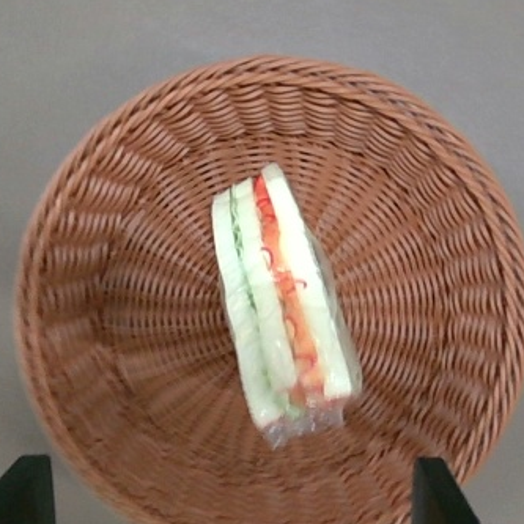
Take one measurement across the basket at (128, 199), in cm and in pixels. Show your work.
True size ≈ 28.8 cm
Opposite edges: (74, 466), (473, 151)
Apparent size = sqrt((473 - 74)^2 + (466 - 151)^2) = 508 px
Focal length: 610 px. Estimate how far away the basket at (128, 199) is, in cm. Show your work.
Distance from the camera = focal length * true size / apparent size = 610 * 28.8 / 508 = 34.6 cm
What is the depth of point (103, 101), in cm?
38.2
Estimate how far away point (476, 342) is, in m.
0.36
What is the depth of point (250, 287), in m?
0.30
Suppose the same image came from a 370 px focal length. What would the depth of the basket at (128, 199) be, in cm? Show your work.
Distance from the camera = focal length * true size / apparent size = 370 * 28.8 / 508 = 21.0 cm
